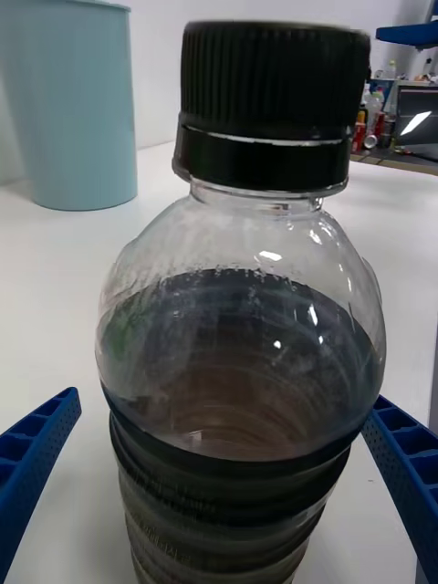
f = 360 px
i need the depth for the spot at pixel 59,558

Roughly 14.9 centimetres from the viewpoint.

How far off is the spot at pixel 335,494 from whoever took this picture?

Around 17.7 centimetres.

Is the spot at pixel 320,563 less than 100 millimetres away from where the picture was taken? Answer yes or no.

No.

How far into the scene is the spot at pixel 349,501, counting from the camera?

Maybe 17.4 centimetres.

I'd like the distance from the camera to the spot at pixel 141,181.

Somewhere near 59.1 centimetres.

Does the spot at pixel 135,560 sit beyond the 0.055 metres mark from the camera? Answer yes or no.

Yes.

